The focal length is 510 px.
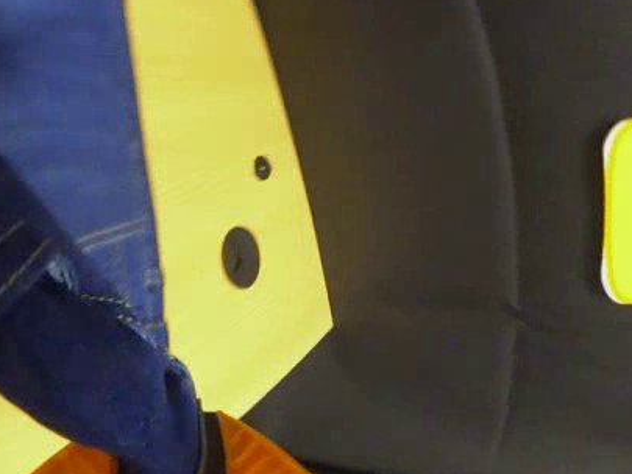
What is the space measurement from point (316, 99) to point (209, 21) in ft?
0.390

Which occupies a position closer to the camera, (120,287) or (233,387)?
(120,287)

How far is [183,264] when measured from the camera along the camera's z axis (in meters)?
0.355

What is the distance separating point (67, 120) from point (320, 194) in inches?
9.88

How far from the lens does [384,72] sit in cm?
36.3

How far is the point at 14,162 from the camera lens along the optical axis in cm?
21.9

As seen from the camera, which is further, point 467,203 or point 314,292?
point 314,292

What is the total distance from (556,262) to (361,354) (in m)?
0.237

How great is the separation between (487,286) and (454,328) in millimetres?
60

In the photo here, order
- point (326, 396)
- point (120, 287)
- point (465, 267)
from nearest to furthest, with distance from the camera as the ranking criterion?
1. point (120, 287)
2. point (465, 267)
3. point (326, 396)

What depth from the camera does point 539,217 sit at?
13.84 inches

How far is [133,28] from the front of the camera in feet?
1.013

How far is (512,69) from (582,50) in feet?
0.185

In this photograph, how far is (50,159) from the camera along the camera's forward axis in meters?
0.242

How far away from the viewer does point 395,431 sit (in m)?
0.526

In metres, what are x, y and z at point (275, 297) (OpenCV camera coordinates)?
(-0.036, 0.064, 0.463)

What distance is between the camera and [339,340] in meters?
0.524

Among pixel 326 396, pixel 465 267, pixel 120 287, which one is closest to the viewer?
pixel 120 287

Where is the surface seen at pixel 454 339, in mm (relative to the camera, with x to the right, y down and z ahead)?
(131, 104, 439)

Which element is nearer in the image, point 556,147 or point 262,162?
point 556,147

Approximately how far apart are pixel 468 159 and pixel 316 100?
0.459 ft

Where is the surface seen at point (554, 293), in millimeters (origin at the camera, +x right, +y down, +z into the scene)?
(193, 52, 364)

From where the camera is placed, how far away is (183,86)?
355 millimetres
